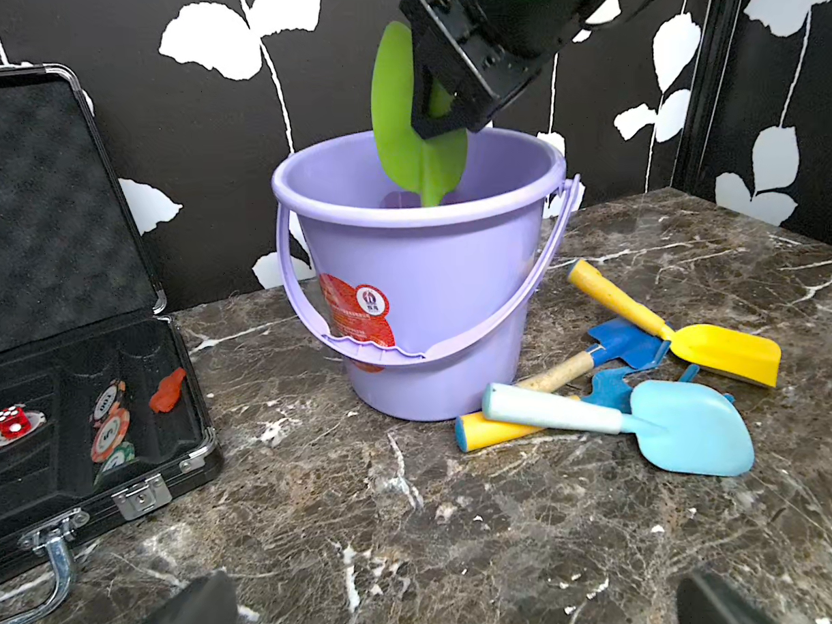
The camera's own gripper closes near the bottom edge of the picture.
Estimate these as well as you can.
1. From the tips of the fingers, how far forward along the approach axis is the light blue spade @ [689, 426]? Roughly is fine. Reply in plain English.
Along the gripper's pointing direction, the light blue spade @ [689, 426] lies ahead of the fingertips by 22 centimeters.
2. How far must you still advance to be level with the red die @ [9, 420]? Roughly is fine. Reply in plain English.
Depth-wise, along the approach, the red die @ [9, 420] lies in front of the fingers by 22 centimeters.
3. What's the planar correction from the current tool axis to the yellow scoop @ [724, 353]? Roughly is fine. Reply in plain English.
To center the yellow scoop @ [724, 353] on the tool axis, the gripper moves 24 centimeters right and 11 centimeters down.
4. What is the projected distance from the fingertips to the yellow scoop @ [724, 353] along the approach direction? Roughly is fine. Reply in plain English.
Ignoring sideways offset, the yellow scoop @ [724, 353] is ahead of the fingertips along the tool axis by 30 centimeters.
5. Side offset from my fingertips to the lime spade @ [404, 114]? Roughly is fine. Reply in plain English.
The lateral move that lines the hand up with the lime spade @ [404, 114] is 3 centimeters left.
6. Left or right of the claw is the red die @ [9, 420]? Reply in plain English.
With the gripper as reference, the red die @ [9, 420] sits to the left.
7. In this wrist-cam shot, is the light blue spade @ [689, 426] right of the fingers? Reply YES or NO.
YES
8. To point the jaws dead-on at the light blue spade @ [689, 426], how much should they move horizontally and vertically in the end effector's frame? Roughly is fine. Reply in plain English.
Aligning the claw with the light blue spade @ [689, 426] in gripper coordinates takes 18 centimeters right and 13 centimeters down.
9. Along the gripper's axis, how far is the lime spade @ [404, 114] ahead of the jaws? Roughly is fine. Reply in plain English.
To be level with the lime spade @ [404, 114], the gripper must still advance 27 centimeters.
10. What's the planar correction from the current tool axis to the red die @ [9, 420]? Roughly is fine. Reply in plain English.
Aligning the claw with the red die @ [9, 420] in the gripper's frame takes 34 centimeters left and 13 centimeters down.
